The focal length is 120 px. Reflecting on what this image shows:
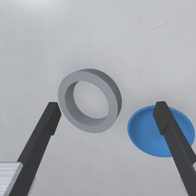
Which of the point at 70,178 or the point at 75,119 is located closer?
the point at 75,119

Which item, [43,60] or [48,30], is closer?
[48,30]

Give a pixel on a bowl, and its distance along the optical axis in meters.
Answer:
[150, 133], 0.183 meters

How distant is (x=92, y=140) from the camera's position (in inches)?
9.68

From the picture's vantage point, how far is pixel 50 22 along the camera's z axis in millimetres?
189

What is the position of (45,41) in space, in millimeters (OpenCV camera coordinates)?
(-85, -92, 205)

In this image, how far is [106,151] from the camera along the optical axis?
0.24 metres

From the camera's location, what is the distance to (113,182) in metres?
0.27

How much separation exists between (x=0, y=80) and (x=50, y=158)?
23.0cm

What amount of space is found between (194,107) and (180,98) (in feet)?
0.07

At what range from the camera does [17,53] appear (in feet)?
0.79

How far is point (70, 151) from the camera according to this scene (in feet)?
0.95

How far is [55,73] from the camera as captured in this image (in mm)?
221

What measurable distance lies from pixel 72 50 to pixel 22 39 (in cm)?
10.6

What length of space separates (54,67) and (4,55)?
4.89 inches

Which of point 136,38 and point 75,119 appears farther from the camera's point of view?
point 75,119

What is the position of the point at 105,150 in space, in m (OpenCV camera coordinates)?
(0.016, 0.104, 0.241)

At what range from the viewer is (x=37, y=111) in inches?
11.13
